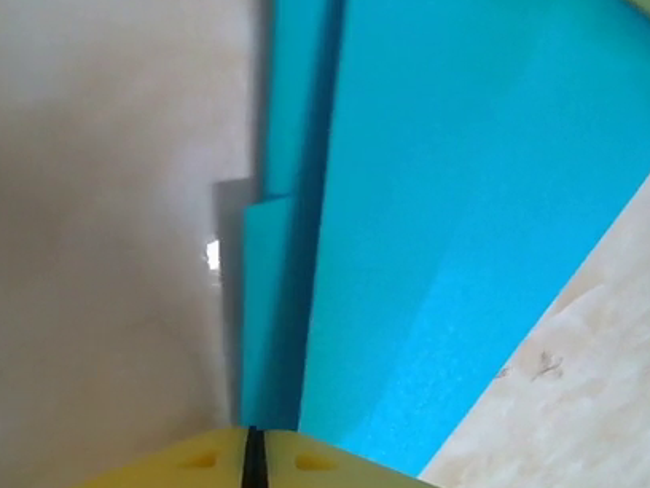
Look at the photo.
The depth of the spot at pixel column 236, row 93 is 0.080 m.
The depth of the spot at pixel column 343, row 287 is 0.099 m.
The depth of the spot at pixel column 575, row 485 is 0.169 m.
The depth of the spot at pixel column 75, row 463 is 0.087 m.
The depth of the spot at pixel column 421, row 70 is 0.094 m.
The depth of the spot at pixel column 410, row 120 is 0.096 m.
